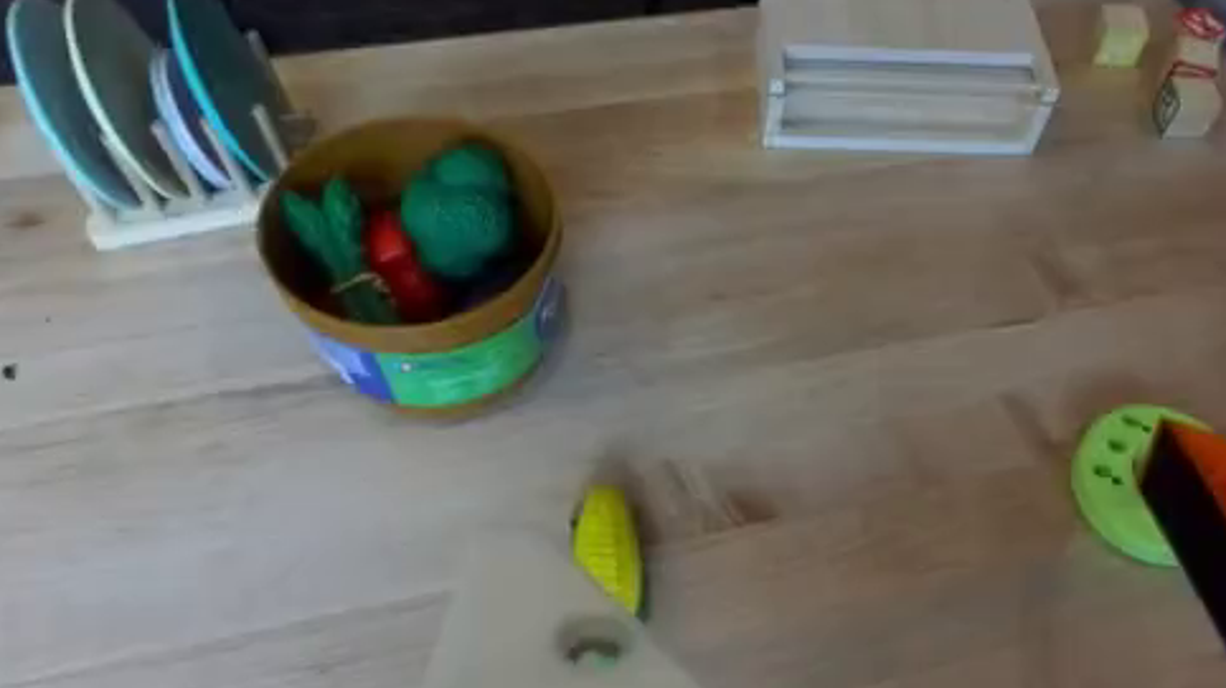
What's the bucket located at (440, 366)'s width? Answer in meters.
That'd be about 0.131 meters.
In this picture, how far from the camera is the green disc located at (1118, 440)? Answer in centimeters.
It's 49.0 centimeters away.
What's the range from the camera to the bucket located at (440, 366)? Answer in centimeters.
It's about 43.3 centimeters away.
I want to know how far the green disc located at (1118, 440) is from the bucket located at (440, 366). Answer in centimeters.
Approximately 34.9 centimeters.
